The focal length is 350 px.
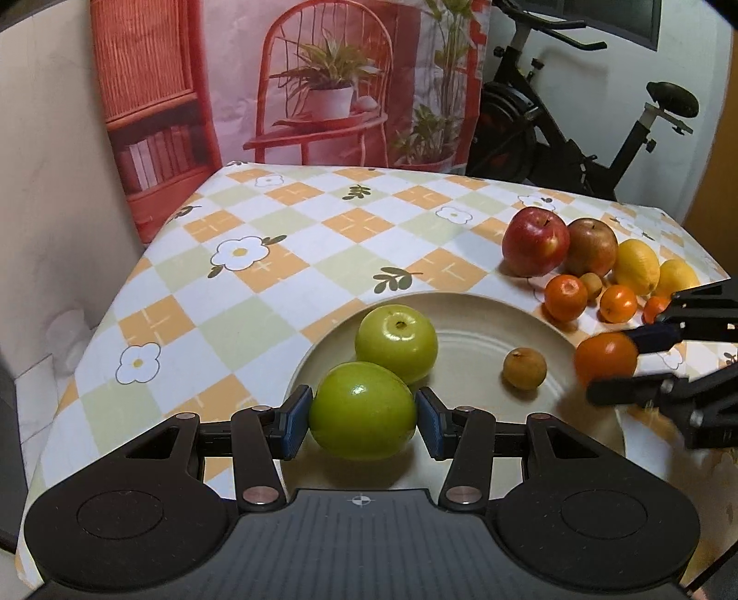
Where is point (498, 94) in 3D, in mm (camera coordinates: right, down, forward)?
(547, -874, 1110)

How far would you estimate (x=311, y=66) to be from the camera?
65.1 centimetres

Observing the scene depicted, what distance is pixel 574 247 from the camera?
0.280 meters

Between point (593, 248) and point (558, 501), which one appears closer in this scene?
point (558, 501)

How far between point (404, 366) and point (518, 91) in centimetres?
139.3

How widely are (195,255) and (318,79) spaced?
0.629 m

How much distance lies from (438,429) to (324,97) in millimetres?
848

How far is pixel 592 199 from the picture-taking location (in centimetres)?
47.9

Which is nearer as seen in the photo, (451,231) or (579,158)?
(451,231)

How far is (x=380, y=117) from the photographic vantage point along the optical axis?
0.884 metres

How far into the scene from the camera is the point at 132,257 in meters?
0.854

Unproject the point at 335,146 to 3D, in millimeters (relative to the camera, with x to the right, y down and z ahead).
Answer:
(-71, -438, 843)

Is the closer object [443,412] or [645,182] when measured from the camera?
[443,412]

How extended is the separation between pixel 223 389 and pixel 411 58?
1.034 metres

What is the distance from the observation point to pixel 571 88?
106.5cm

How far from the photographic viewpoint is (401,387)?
5.66 inches

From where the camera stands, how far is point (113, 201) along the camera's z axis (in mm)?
721

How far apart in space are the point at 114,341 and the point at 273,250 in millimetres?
167

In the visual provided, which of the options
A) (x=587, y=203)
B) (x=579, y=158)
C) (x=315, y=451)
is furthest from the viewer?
(x=579, y=158)

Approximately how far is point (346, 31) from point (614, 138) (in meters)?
1.175

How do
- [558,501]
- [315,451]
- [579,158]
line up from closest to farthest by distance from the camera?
[558,501]
[315,451]
[579,158]

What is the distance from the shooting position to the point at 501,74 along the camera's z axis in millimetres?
1063

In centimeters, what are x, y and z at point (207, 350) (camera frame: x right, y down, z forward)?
(-10.9, 2.7, 22.5)
